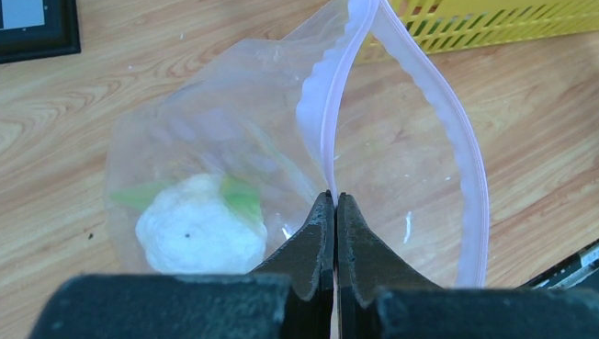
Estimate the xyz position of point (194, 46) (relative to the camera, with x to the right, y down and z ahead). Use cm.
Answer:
(-11.6, -13.7, 44.9)

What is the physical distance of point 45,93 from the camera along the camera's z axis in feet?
1.430

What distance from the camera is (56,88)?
1.434 feet

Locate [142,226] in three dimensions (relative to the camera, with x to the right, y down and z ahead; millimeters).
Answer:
(-140, 51, 375)

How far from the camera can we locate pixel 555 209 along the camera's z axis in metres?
0.424

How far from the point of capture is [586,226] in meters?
0.421

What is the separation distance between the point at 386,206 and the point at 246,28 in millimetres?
255

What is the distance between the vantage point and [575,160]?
43.5cm

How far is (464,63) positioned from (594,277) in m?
0.285

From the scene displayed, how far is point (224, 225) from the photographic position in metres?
0.371

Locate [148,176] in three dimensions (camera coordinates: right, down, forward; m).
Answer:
(-0.153, 0.007, 0.422)

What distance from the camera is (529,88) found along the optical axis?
0.450m

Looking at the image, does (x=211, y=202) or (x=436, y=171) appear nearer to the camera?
(x=211, y=202)

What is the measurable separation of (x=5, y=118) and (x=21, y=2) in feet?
0.382

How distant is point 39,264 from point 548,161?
546 mm

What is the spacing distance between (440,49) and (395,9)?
143 mm

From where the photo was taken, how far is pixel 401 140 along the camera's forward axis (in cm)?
43.5

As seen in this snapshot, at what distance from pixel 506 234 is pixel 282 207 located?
0.813ft

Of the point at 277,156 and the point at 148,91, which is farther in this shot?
the point at 148,91

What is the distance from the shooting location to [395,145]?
43.4 centimetres
